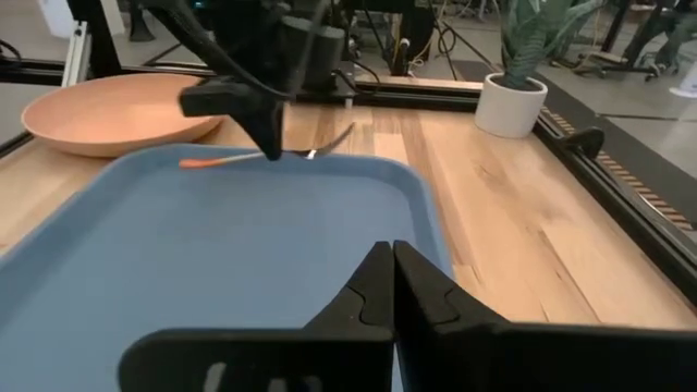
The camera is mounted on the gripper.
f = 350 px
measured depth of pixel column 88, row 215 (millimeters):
331
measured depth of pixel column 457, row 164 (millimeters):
481
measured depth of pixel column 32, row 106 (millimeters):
460
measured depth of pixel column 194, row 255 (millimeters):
312
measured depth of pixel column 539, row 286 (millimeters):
312
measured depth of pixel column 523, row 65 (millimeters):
526
